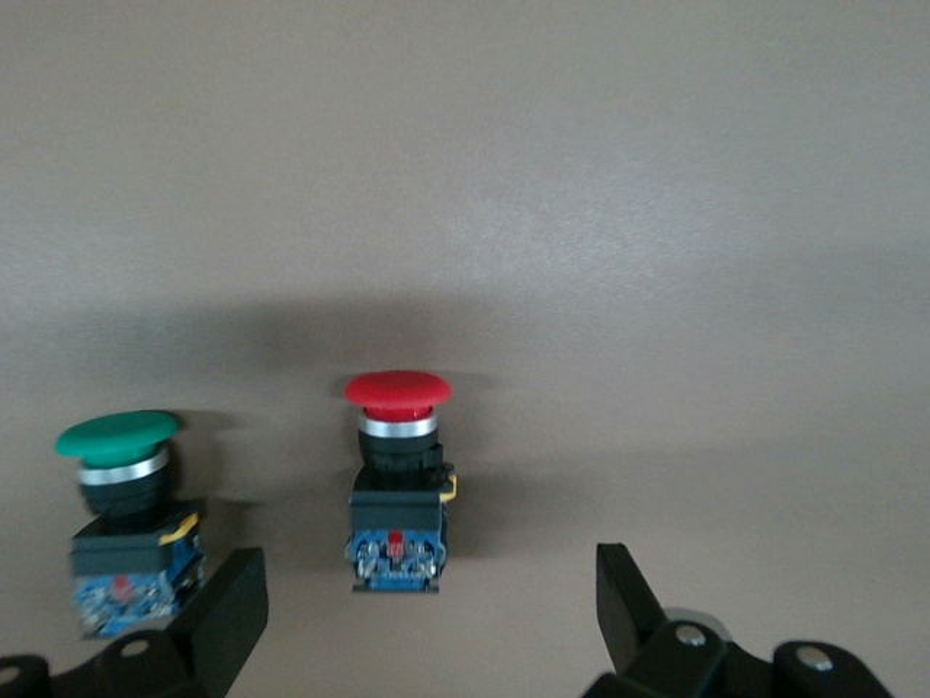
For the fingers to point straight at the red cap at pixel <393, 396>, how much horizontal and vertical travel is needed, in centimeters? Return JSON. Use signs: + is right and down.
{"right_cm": -1.5, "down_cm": -4.0}

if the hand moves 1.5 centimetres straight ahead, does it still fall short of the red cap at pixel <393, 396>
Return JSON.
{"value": true}

